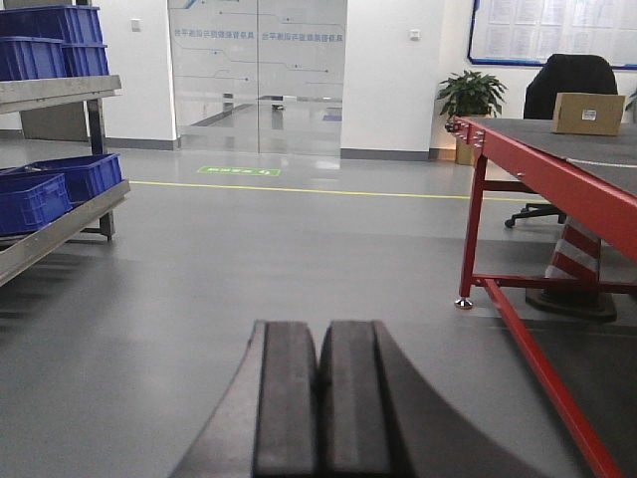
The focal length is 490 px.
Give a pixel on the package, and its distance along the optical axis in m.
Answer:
(588,113), 1.868 m

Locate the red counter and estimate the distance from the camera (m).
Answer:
[558, 174], 1.245 m

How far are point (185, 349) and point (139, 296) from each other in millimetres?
495

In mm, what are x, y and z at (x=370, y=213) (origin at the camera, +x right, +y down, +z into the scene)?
(351, -79, 3367)

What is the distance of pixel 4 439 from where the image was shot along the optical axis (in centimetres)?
133.3

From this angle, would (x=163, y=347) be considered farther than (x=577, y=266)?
No

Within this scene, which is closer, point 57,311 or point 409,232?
point 57,311

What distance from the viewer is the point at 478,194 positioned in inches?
79.13

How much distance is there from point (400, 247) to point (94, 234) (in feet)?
5.698

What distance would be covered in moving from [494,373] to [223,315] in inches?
40.71

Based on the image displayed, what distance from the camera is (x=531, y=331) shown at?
6.414 ft

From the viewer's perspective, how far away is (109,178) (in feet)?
7.955

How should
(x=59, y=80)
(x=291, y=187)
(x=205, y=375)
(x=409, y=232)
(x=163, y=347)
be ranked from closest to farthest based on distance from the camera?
1. (x=205, y=375)
2. (x=163, y=347)
3. (x=59, y=80)
4. (x=409, y=232)
5. (x=291, y=187)

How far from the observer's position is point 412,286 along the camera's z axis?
229.6cm

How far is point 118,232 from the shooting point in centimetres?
287.5

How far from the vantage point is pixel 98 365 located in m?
1.656

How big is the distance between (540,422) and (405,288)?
903mm

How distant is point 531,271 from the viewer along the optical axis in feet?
8.224

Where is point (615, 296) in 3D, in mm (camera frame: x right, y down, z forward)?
(1347, 323, 2273)
